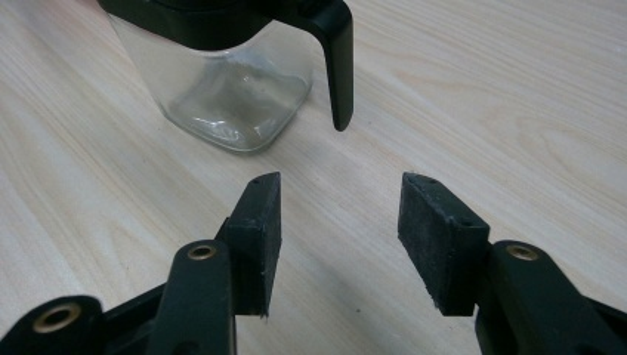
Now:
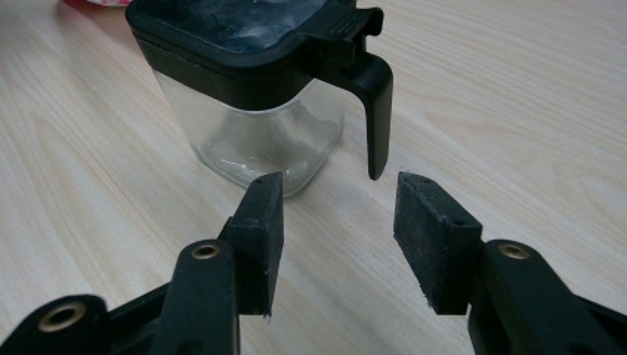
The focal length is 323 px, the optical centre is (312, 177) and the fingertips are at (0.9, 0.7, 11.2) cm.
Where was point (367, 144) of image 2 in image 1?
[330, 96]
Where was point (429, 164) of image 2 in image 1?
[397, 120]
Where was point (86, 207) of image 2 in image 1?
[48, 166]
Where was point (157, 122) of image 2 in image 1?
[122, 81]
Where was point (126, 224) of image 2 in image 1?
[90, 181]
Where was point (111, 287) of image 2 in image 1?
[75, 242]
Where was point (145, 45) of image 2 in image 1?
out of view
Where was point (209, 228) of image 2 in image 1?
[176, 184]
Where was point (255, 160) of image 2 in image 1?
[221, 116]
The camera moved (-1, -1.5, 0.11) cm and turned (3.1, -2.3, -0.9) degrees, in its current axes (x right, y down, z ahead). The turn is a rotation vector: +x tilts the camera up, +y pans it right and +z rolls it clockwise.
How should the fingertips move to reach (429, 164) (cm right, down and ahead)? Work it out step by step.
In image 1: (397, 120)
Lens distortion: small
Corrected for the turn = (397, 120) rotated by (-3.1, 2.3, 0.9) degrees = (411, 139)
Shift in y = 139 - 164 = -25 px
Pixels from centre = 139 - 177 = -38 px
Depth = (focal length * move down - pixels from centre * move ahead) / shift = (323 * (-1.5) - (-38) * 0.11) / (-25) = (-484.5 - (-4.18)) / (-25) = -480.32 / (-25) = 19.2 cm
Right of the camera = (x - centre x) * depth / focal length = (429 - 312) * 19.2 / 323 = 7.0 cm
Down from the camera = (y - centre y) * depth / focal length = (164 - 177) * 19.2 / 323 = -0.8 cm
Offset = (right, down, depth) - fingertips = (7.0, -0.8, 19.2) - (0.9, 0.7, 11.2) = (6.1, -1.5, 8.0) cm
Between the fingers? no
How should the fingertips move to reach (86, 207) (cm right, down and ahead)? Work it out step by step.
In image 1: (48, 166)
Lens distortion: small
Corrected for the turn = (48, 166) rotated by (-3.1, 2.3, 0.9) degrees = (69, 180)
Shift in y = 180 - 207 = -27 px
Pixels from centre = 180 - 177 = 3 px
Depth = (focal length * move down - pixels from centre * move ahead) / shift = (323 * (-1.5) - 3 * 0.11) / (-27) = (-484.5 - 0.33) / (-27) = -484.83 / (-27) = 18.0 cm
Right of the camera ~ -12.8 cm
Down from the camera ~ 1.7 cm
Offset = (right, down, depth) - fingertips = (-12.8, 1.7, 18.0) - (0.9, 0.7, 11.2) = (-13.7, 1.0, 6.8) cm
Between the fingers? no
